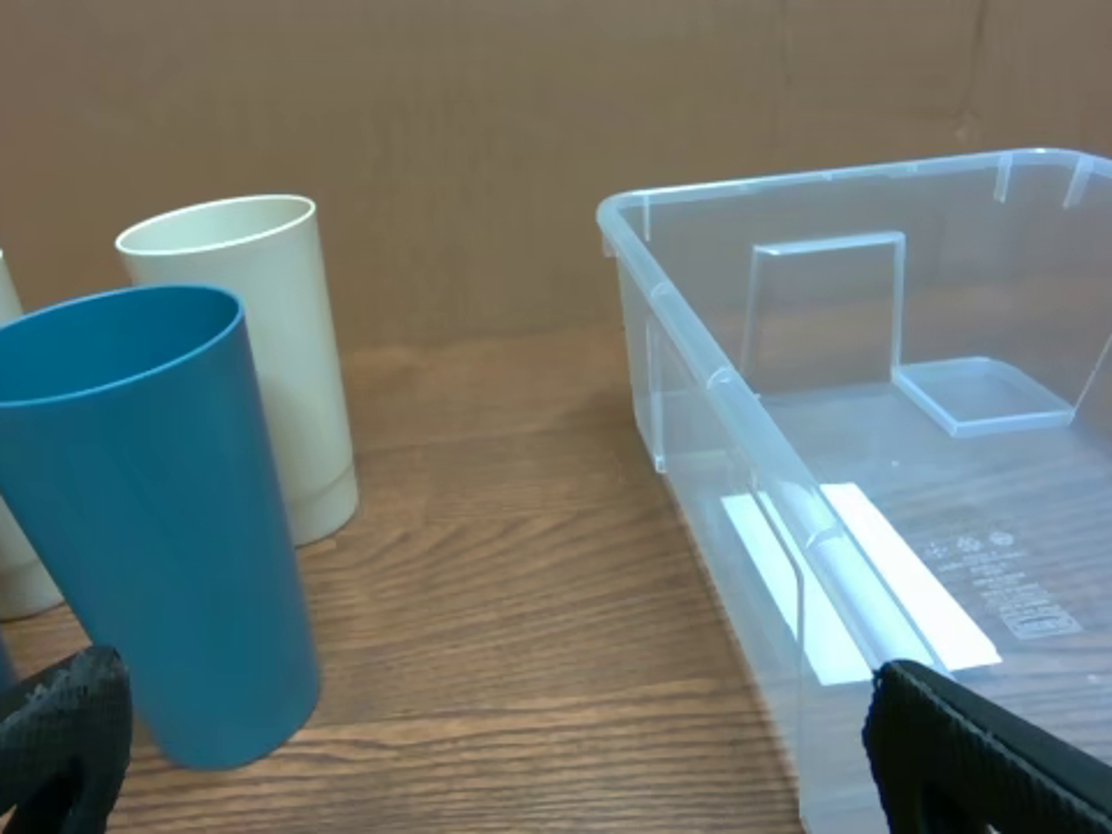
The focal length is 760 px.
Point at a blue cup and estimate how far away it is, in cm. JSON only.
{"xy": [98, 394], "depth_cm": 20.0}
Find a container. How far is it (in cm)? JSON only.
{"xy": [937, 332], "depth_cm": 46.6}
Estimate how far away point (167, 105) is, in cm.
51.9
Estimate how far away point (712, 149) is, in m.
0.560
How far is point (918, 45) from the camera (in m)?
0.532
